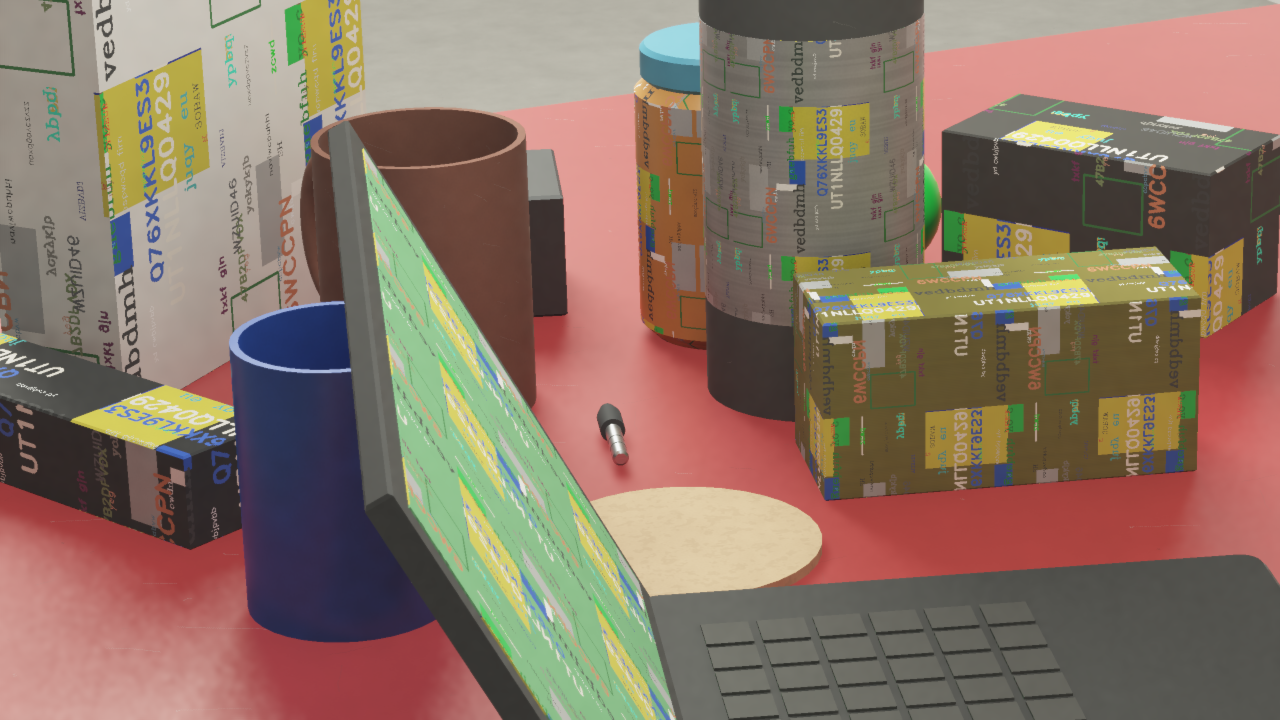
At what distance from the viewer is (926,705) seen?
3.780 feet

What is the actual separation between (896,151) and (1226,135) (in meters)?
0.196

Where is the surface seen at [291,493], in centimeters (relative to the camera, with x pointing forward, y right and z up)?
(122.4, -11.8, -4.5)

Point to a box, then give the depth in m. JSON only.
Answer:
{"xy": [995, 372], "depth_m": 1.338}

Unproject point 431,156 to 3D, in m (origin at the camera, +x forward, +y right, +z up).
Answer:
(1.463, -0.084, 0.082)

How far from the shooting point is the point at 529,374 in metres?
1.440

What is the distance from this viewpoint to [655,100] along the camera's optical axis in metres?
1.474

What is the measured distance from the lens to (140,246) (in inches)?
56.54

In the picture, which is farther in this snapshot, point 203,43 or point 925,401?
point 203,43

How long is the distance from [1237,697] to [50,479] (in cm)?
46.9

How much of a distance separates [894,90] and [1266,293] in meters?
0.240

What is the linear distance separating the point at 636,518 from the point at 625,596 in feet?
0.497

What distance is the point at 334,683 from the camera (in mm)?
1209

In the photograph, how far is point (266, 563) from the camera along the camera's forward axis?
124.2 centimetres

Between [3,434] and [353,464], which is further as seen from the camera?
[3,434]

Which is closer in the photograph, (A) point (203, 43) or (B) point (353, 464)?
(B) point (353, 464)

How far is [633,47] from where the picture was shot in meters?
4.829

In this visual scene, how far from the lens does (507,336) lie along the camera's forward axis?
1420mm
